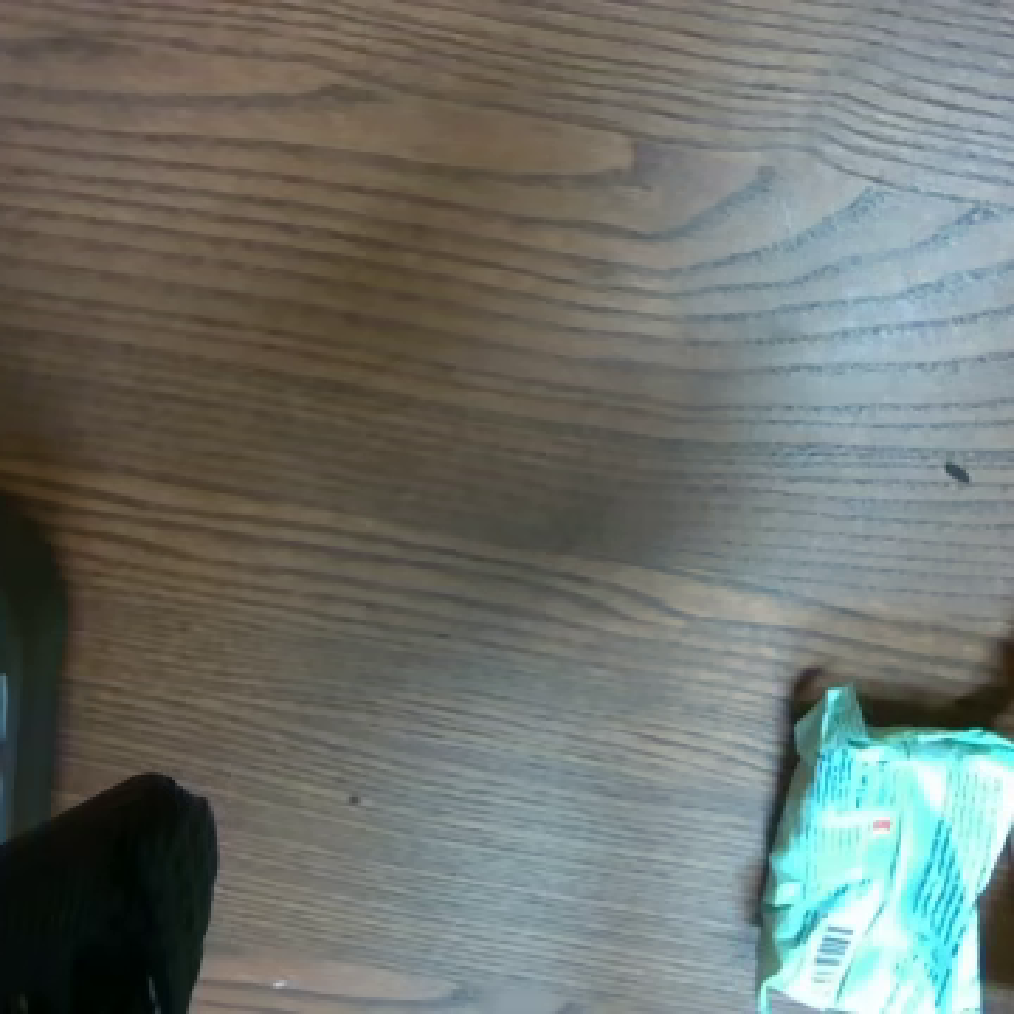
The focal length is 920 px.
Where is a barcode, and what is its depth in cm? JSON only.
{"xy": [835, 947], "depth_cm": 28.6}
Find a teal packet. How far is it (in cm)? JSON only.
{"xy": [908, 798], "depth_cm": 26.5}
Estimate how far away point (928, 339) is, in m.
0.266
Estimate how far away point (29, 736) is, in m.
0.272
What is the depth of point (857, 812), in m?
0.269
